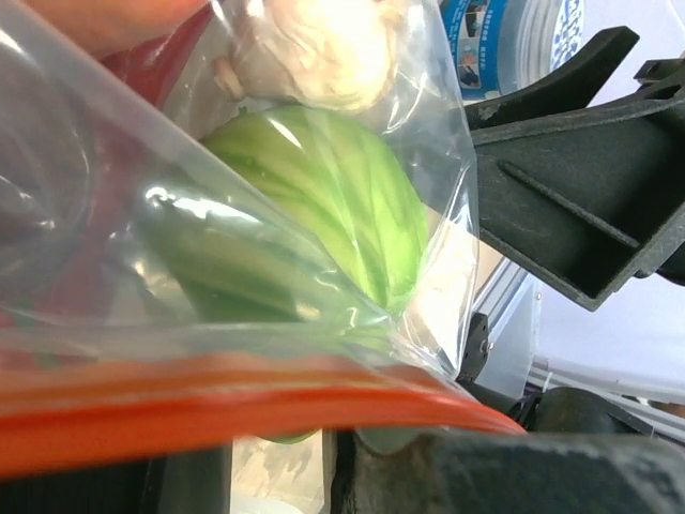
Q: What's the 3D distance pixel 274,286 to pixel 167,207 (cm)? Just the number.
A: 3.6
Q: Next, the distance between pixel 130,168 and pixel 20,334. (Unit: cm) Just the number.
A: 5.3
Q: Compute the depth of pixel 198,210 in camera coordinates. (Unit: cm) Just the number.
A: 12.0
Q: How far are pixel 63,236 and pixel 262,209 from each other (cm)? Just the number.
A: 5.4
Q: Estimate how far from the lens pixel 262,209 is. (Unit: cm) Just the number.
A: 12.1
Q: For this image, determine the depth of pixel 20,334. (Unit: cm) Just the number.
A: 11.6
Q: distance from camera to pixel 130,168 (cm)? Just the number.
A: 12.0
